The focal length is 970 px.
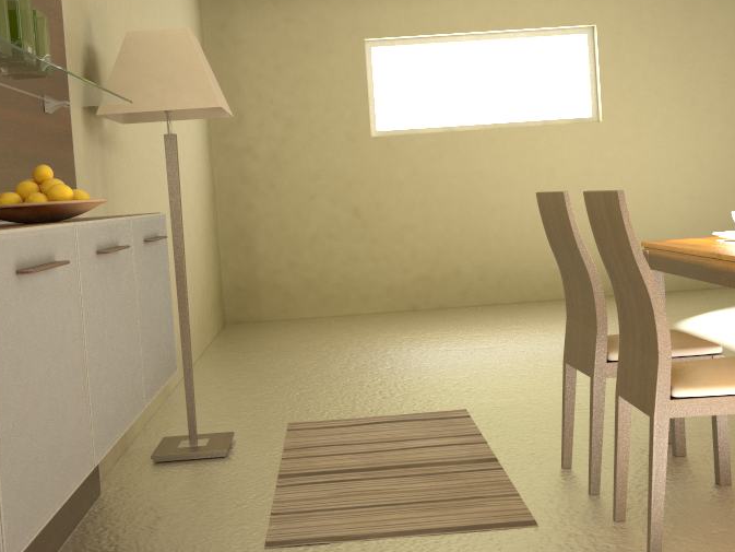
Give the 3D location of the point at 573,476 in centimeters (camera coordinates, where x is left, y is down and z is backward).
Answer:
(-74, 71, -349)

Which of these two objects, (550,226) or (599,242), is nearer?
(599,242)

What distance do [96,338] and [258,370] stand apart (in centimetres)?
377

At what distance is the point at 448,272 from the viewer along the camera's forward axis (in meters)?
8.46

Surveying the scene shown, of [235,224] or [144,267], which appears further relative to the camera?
[235,224]

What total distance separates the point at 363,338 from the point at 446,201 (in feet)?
6.08

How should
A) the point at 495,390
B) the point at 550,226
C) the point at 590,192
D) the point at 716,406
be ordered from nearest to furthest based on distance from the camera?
the point at 716,406 → the point at 590,192 → the point at 550,226 → the point at 495,390

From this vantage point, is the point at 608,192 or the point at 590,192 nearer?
the point at 608,192

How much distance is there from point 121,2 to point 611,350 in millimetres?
3015

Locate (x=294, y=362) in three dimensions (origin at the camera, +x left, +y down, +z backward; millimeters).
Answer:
(471, 554, -6274)

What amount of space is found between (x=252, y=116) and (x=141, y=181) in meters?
3.39

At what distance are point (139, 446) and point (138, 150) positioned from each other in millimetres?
1545

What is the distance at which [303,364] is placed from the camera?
243 inches

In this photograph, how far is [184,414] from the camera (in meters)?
4.94

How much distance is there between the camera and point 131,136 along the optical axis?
4.83 metres

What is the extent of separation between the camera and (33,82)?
2677mm

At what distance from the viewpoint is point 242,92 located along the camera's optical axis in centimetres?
826

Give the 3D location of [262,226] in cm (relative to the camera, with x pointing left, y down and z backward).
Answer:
(91, -43, -836)

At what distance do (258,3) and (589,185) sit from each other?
3.27m

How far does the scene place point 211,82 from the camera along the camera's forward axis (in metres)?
3.88

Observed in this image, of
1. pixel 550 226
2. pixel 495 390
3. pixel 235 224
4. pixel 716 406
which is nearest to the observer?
pixel 716 406

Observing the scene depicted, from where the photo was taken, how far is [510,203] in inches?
332

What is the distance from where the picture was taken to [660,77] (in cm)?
839
